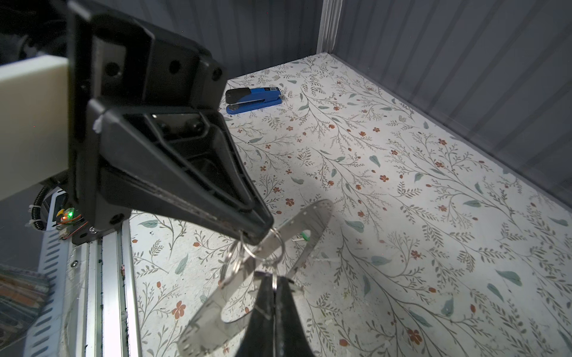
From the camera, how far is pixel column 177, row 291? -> 29.2 centimeters
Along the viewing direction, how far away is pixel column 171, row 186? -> 8.8 centimeters
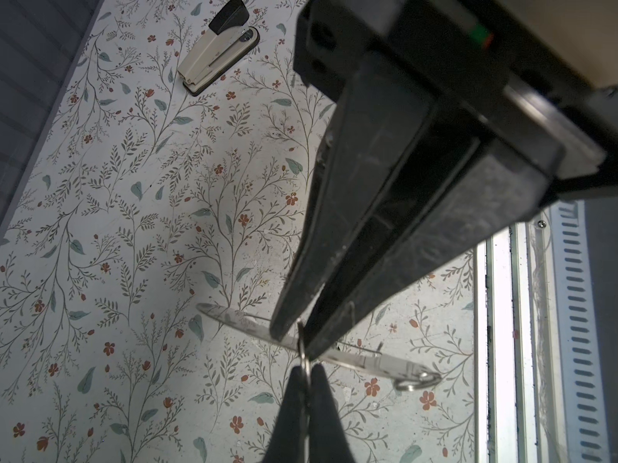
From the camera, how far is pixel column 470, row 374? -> 30.6 centimeters
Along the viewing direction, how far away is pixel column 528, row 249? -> 33.4 centimeters
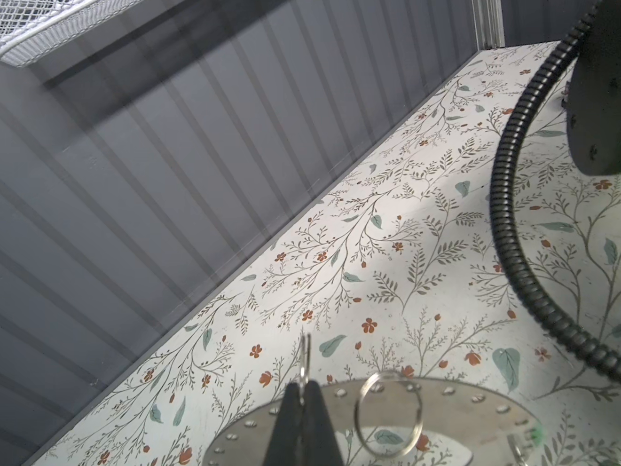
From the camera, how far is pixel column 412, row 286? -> 35.5 centimeters
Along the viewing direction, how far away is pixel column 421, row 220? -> 41.7 centimeters
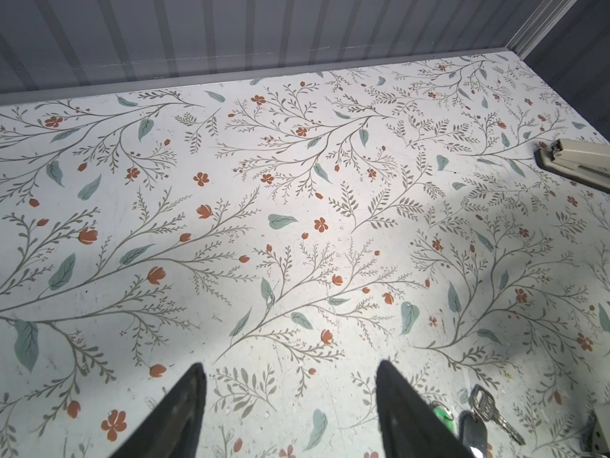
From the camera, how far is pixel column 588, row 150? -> 40.4 centimeters
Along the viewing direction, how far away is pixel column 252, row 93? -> 35.7 centimeters
